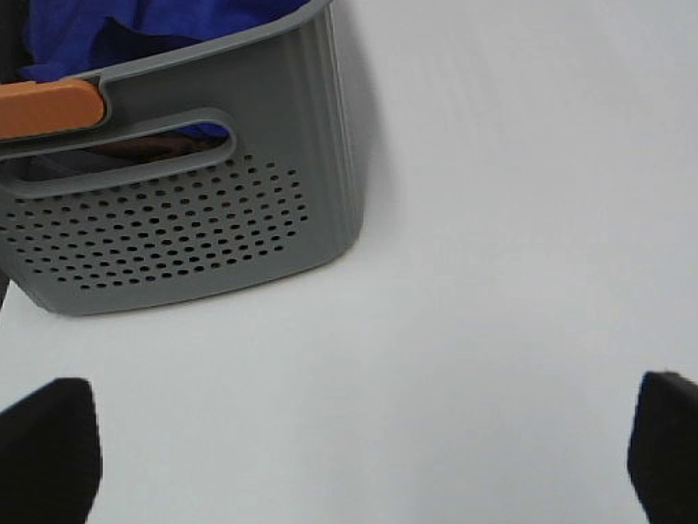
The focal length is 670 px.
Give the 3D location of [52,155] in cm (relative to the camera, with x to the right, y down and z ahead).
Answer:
(-15.4, -5.6, 35.8)

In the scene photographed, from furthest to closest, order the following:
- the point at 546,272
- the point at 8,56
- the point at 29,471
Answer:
1. the point at 8,56
2. the point at 546,272
3. the point at 29,471

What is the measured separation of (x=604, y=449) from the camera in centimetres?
35.9

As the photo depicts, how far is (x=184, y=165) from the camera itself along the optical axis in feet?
1.162

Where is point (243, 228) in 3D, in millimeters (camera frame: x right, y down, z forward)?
(-63, -20, 403)

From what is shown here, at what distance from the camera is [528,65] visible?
0.566 meters

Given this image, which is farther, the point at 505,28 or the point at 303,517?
the point at 505,28

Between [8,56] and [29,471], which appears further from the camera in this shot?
[8,56]

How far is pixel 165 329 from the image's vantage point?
17.47 inches

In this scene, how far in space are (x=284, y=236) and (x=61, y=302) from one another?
14.9 centimetres

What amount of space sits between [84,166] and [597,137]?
0.357 m

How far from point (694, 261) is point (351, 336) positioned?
0.221 metres

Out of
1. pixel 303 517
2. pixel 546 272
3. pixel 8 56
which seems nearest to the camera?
pixel 303 517

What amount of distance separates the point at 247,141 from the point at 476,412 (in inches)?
7.66

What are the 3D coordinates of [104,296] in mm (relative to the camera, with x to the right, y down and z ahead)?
(-154, 22, 433)

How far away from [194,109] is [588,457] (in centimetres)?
26.9

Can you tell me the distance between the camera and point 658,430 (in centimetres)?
11.1

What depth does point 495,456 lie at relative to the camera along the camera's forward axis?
1.195 ft

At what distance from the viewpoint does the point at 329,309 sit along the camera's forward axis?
43.7 centimetres

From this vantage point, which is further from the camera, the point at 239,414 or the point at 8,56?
the point at 8,56

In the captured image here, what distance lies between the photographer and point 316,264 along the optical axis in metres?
0.450

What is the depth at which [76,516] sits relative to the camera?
0.114 m

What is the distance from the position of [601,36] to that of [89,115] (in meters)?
0.447
